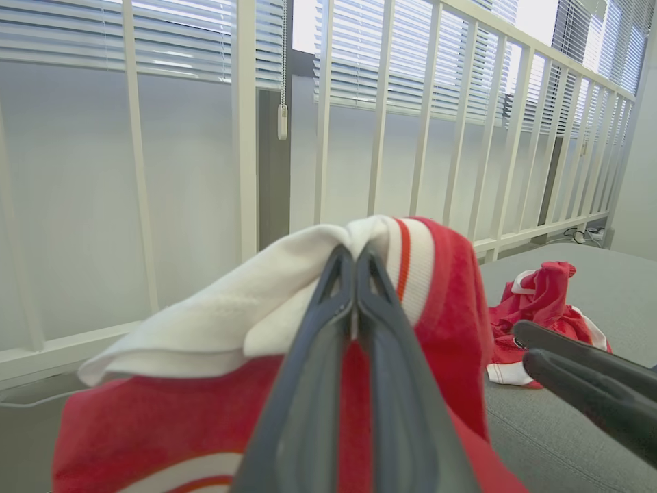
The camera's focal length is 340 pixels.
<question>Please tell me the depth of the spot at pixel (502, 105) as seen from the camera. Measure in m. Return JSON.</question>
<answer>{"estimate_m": 1.31}</answer>
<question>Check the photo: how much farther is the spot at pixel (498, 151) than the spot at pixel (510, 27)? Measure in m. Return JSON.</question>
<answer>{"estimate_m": 0.30}</answer>
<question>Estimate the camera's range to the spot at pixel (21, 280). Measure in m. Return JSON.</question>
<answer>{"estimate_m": 0.55}</answer>
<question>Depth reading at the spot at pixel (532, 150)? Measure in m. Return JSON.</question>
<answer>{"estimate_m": 1.52}</answer>
